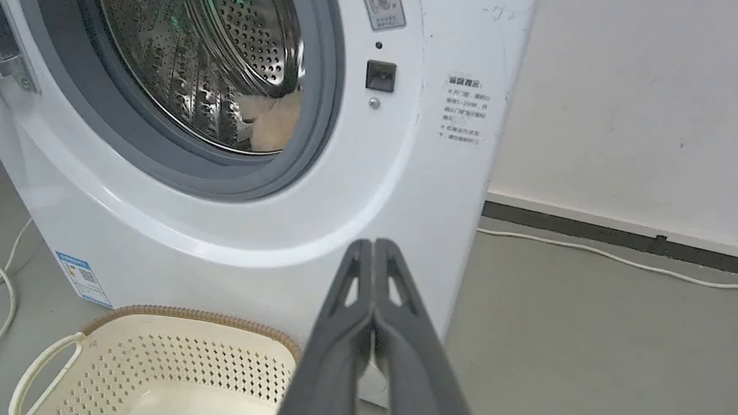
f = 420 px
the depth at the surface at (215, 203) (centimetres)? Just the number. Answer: 47.2
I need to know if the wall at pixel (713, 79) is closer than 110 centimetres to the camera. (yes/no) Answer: yes
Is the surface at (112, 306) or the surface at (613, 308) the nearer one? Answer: surface at (112, 306)
